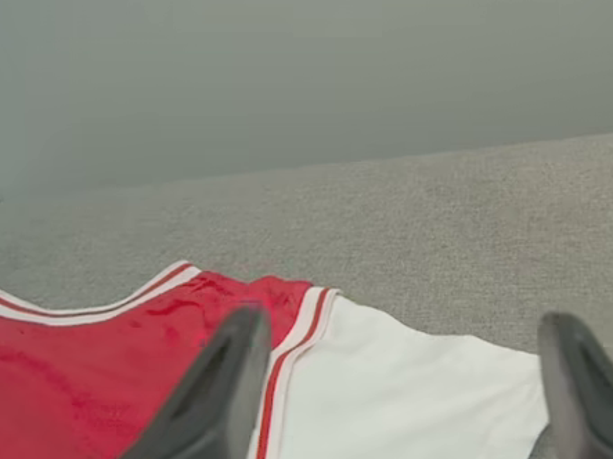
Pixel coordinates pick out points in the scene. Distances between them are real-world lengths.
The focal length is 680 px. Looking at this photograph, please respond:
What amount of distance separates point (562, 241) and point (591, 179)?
6.6 centimetres

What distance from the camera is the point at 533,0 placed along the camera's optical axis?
54.2 cm

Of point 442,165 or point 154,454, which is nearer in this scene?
point 154,454

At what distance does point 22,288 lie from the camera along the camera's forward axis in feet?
1.39

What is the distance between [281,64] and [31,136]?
0.35m

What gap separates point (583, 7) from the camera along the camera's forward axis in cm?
53.1

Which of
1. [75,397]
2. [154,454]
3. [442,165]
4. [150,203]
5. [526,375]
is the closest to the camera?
[154,454]

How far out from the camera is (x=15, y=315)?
37.4cm

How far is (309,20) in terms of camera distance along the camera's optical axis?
622mm

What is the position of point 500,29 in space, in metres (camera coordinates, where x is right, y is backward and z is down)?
(0.164, -0.565, -0.168)

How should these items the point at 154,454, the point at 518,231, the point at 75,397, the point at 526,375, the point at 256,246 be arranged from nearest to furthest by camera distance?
the point at 154,454
the point at 526,375
the point at 75,397
the point at 518,231
the point at 256,246

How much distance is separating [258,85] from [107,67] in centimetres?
16.9

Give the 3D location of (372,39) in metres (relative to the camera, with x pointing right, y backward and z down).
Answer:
(0.061, -0.610, -0.169)

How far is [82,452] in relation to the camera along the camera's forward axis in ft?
0.79

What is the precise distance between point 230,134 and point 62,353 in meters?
0.46

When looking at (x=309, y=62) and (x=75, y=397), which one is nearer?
(x=75, y=397)

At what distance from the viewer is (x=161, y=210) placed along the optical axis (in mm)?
466

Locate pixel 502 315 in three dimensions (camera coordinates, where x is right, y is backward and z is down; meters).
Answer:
(0.086, -0.287, 0.038)

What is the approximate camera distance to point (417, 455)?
239 millimetres

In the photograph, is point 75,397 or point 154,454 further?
point 75,397

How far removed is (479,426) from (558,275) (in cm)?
9.6

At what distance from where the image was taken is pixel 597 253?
305 millimetres

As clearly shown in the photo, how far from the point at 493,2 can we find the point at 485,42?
0.04 m
